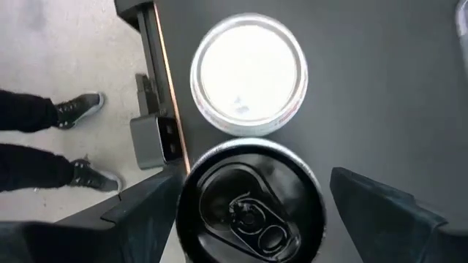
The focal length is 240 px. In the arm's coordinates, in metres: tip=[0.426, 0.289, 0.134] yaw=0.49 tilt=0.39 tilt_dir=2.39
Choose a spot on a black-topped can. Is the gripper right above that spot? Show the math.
Black-topped can: pixel (248, 208)
Where the gripper would land: (257, 172)
Offset right in the picture: about -0.002 m
Offset up in the picture: about -0.008 m
Picture right, in the arm's axes = (cos(yaw), sin(yaw)) = (cos(0.49), sin(0.49)) = (0.882, 0.471)
Picture up, in the arm's axes = (-sin(yaw), cos(yaw)) = (-0.471, 0.882)
Move = offset right * picture right + offset up * picture up = -0.002 * (0.882, 0.471) + (-0.008) * (-0.471, 0.882) = (0.002, -0.008) m
New position = tip + move = (0.426, 0.289) + (0.002, -0.008) = (0.428, 0.281) m
Distance to move = sqrt(0.002^2 + (-0.008)^2) = 0.008 m
Lined up (within 0.02 m)? 0.008 < 0.02, so yes
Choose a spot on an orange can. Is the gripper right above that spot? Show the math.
Orange can: pixel (248, 77)
Where the gripper would land: (257, 172)
Offset right in the picture: about -0.005 m
Offset up in the picture: about 0.048 m
Picture right, in the arm's axes = (cos(yaw), sin(yaw)) = (cos(0.49), sin(0.49)) = (0.882, 0.471)
Picture up, in the arm's axes = (-sin(yaw), cos(yaw)) = (-0.471, 0.882)
Move = offset right * picture right + offset up * picture up = -0.005 * (0.882, 0.471) + 0.048 * (-0.471, 0.882) = (-0.027, 0.040) m
New position = tip + move = (0.426, 0.289) + (-0.027, 0.040) = (0.399, 0.329) m
Distance to move = sqrt((-0.027)^2 + 0.040^2) = 0.048 m
Lined up (within 0.02 m)? 0.048 >= 0.02, so no
